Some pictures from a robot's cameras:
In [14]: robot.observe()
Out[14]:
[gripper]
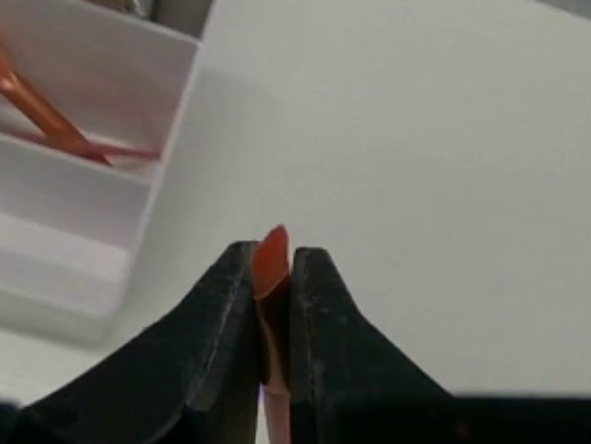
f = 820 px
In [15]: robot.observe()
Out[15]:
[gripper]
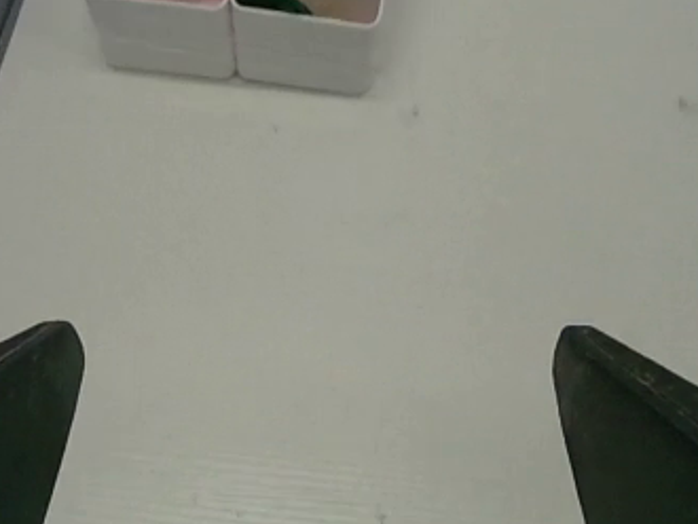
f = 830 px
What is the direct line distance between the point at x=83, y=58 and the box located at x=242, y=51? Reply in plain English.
The distance is about 120 millimetres.

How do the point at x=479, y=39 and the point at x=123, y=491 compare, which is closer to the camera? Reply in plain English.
the point at x=123, y=491

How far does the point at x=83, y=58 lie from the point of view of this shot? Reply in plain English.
Somewhere near 572 millimetres.

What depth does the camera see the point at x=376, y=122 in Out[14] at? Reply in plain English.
I'd say 436 millimetres.

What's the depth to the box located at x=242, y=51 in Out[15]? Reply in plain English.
I'd estimate 539 millimetres.

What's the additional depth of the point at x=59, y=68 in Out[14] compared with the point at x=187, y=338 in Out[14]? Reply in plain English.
231 millimetres, approximately.

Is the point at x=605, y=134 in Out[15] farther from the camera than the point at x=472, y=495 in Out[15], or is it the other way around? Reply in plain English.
Probably the point at x=605, y=134 in Out[15].

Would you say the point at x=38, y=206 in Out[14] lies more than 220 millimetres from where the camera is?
Yes.

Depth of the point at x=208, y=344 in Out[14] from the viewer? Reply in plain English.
Its depth is about 100 millimetres.

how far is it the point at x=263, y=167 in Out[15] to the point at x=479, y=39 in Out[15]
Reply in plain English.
approx 187 millimetres

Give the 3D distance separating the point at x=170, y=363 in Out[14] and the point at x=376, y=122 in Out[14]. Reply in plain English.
roughly 356 millimetres

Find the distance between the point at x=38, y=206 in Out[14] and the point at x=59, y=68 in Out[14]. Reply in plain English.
About 59 millimetres, straight-line.

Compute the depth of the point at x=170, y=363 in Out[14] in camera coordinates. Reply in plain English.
Estimated at 92 millimetres.

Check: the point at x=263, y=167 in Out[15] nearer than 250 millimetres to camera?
No.

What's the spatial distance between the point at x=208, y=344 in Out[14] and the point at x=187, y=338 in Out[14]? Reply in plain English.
It's about 3 millimetres.

